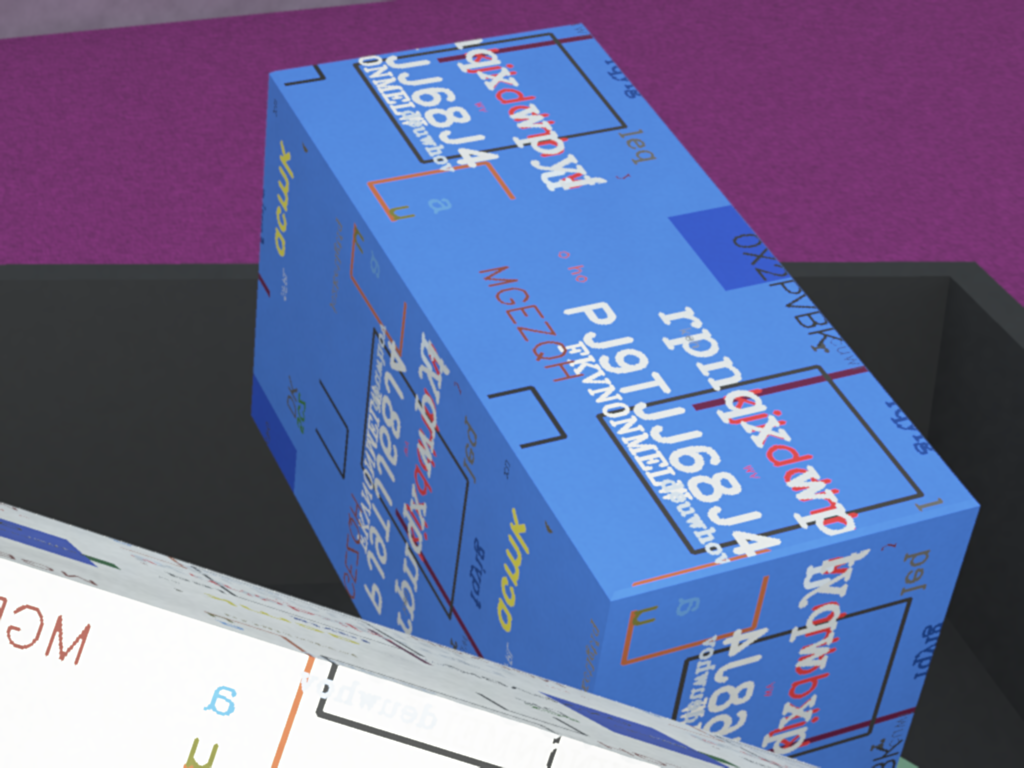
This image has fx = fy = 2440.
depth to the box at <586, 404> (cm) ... 34
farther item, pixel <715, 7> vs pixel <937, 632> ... pixel <715, 7>
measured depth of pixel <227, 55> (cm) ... 405
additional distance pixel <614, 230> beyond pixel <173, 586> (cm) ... 13
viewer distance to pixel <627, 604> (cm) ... 32
